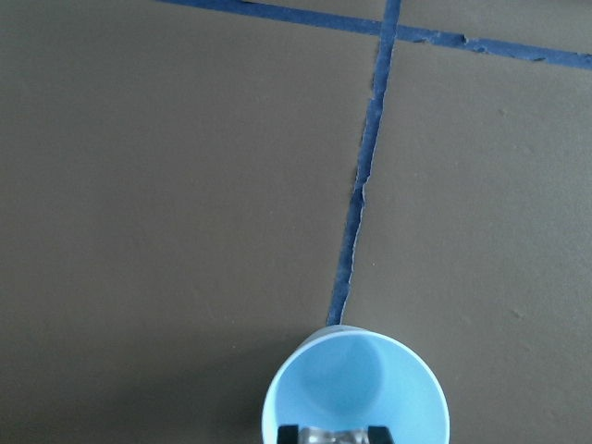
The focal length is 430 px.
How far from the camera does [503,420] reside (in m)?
0.253

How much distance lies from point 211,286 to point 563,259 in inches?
8.52

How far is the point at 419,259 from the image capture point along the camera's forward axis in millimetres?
263

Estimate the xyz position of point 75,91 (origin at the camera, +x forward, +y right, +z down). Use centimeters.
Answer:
(28.0, -14.5, -8.5)

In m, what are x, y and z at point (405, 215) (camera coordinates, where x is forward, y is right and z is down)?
(0.265, 0.067, -0.003)

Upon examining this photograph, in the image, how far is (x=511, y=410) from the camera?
25.3cm

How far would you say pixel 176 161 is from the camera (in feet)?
0.897

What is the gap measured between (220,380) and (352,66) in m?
0.214

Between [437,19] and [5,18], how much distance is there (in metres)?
0.287

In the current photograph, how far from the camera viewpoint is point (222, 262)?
10.51 inches

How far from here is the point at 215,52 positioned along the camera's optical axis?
27.9 centimetres

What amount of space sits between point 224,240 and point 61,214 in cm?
10.6

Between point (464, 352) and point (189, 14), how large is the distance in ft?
0.908

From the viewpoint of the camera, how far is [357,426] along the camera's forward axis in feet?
0.796

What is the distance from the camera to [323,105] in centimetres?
27.3

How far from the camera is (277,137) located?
0.272m

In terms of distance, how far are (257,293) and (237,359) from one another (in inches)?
1.63

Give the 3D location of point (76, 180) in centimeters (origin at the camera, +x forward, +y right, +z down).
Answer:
(27.5, -14.2, -2.6)
